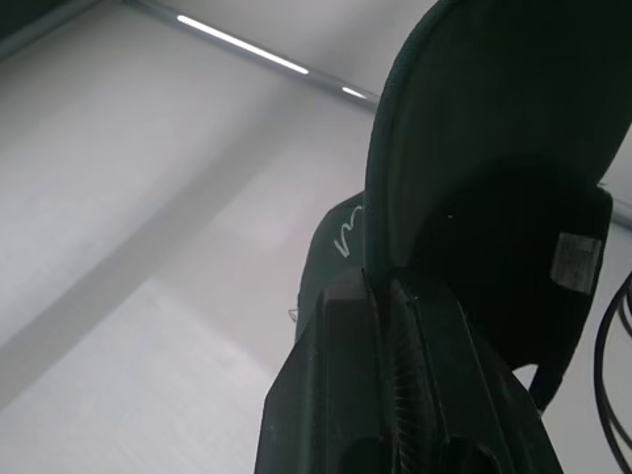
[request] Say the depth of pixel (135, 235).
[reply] 81.9 cm.
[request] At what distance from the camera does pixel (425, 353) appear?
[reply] 7.1 cm.
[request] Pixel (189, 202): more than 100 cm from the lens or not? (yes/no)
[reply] No.
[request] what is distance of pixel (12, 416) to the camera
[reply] 68.5 cm.
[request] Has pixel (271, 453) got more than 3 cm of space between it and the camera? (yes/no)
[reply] Yes.
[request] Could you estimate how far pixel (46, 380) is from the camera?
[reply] 70.8 cm.
